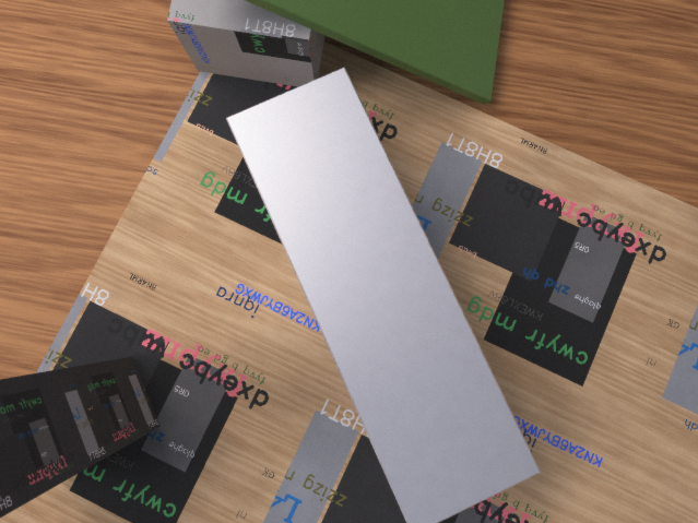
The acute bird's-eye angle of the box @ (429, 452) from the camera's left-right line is 65 deg.
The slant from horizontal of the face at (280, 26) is 0 deg.
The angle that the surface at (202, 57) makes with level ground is 90 deg.
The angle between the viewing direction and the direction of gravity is 7 deg.
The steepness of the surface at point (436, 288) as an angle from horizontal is 0 deg.
